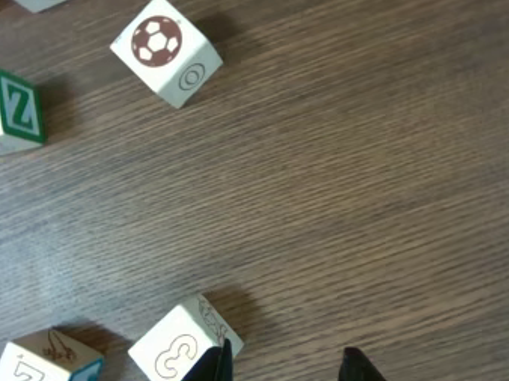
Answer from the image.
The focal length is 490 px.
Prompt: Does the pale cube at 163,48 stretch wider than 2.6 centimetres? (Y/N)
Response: Y

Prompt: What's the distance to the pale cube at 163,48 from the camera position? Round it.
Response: Around 20 centimetres

